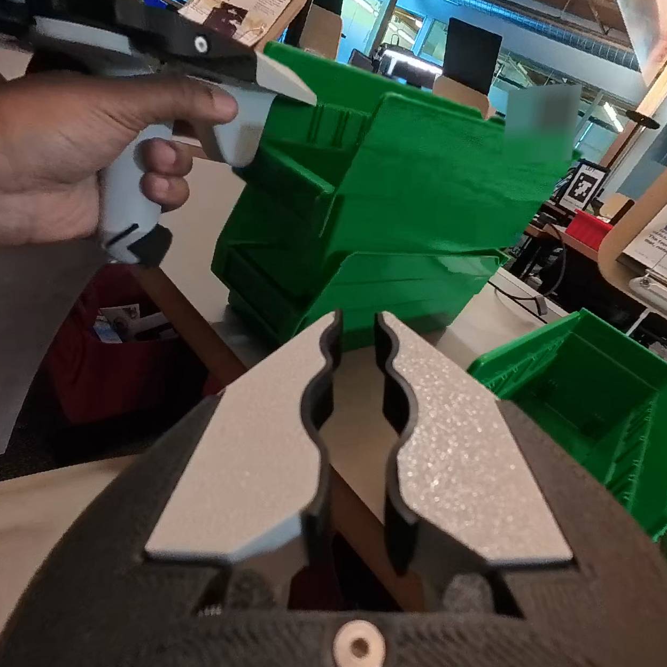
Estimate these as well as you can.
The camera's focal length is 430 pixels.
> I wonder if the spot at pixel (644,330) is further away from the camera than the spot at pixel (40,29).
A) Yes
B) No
A
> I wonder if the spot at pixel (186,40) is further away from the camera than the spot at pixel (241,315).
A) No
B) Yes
A
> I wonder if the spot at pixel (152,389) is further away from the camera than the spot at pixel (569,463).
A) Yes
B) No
A
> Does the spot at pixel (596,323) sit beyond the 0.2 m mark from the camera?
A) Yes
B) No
A
